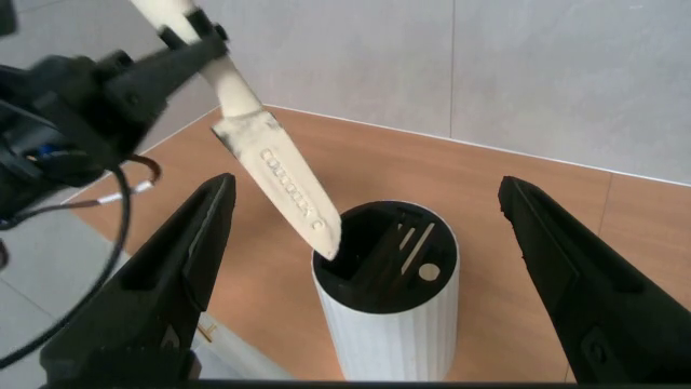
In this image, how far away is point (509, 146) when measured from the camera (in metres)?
0.699

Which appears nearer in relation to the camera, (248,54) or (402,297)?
(402,297)

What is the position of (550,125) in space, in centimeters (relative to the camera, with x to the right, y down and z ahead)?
(37.0, -11.9, 62.4)

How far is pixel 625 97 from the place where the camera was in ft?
1.740

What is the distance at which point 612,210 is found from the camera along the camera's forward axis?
21.70 inches

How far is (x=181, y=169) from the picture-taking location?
2.987ft

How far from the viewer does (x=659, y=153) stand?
21.67 inches

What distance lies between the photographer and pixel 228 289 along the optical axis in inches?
22.78

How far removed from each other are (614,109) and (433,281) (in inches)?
17.97

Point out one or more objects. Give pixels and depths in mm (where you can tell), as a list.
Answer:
- block (388, 318): 319 mm
- knife blade (286, 186)

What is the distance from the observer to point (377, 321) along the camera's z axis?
1.054ft

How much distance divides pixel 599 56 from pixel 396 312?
19.62 inches

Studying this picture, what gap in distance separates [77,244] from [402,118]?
902 mm

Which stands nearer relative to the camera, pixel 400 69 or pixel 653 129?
pixel 653 129

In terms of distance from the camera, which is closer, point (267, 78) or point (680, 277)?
point (680, 277)

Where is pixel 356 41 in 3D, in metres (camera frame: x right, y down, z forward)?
(0.030, -0.325, 0.758)

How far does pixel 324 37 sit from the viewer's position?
31.51 inches

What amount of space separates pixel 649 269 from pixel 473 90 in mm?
398
